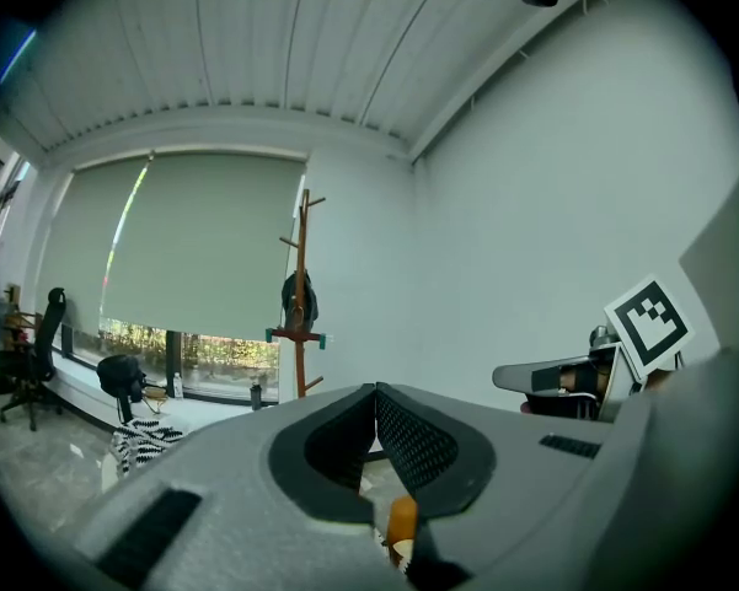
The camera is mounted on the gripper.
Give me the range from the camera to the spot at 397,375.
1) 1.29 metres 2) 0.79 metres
1) 1.29 metres
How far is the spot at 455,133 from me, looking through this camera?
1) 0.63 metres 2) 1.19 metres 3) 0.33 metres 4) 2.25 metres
2) 1.19 metres
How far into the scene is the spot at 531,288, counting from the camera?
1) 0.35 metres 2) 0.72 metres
2) 0.72 metres
